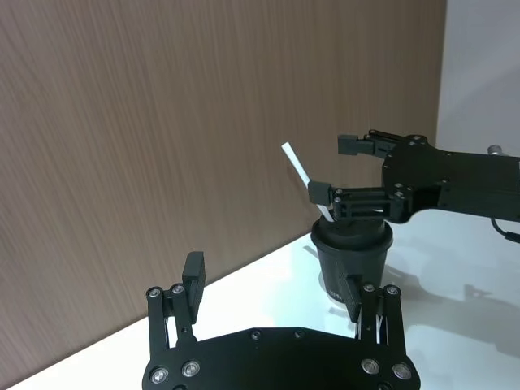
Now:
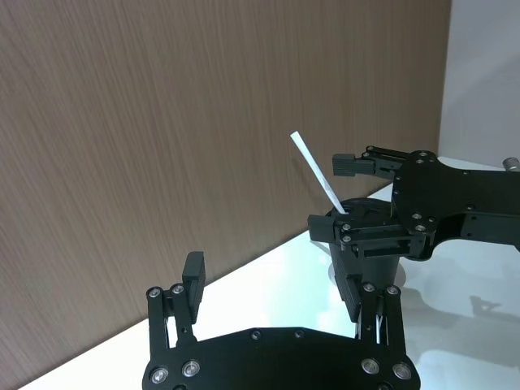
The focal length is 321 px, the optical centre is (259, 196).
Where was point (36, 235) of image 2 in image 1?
[40, 237]
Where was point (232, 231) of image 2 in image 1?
[228, 235]
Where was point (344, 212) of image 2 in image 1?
[332, 218]
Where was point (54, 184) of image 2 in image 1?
[57, 189]
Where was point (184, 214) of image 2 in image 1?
[180, 219]
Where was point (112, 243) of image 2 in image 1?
[111, 245]
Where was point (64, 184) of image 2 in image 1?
[67, 190]
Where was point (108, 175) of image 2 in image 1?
[108, 181]
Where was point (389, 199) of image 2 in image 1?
hidden
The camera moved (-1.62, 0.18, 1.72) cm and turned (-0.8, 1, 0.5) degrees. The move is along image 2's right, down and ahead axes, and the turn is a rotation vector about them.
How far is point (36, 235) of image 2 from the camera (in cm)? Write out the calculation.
In image 1: (40, 237)
Lens distortion: small
With the camera's turn undone = (40, 237) rotated by (0.8, -1, -0.5) degrees = (32, 235)
Parallax in x = 32 - 36 = -4 px, too small to triangulate
Depth ≈ 30.8 cm
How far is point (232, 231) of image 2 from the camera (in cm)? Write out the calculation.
In image 1: (228, 235)
Lens distortion: small
With the camera's turn undone = (228, 235) rotated by (0.8, -1, -0.5) degrees = (223, 231)
Parallax in x = 223 - 232 = -9 px, too small to triangulate
Depth ≈ 44.8 cm
